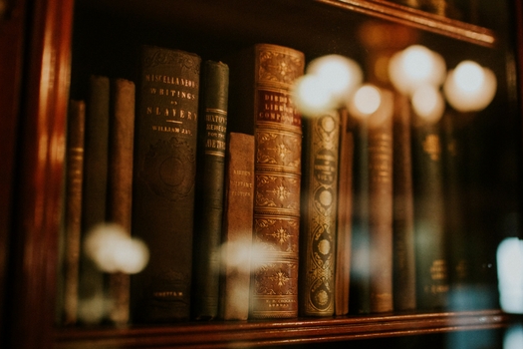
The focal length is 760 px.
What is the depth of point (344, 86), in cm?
69.7
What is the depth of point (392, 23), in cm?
67.3
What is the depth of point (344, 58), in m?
0.70
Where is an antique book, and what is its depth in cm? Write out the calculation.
Location: (164, 181)
Edge pixels: (160, 319), (168, 50)
Span in the image = √((168 − 160)² + (319 − 50)²) = 269 px
True span ≈ 20.3 cm
Distance from the camera = focal length × true span / span in the image = 760 × 20.3 / 269 = 57.4 cm
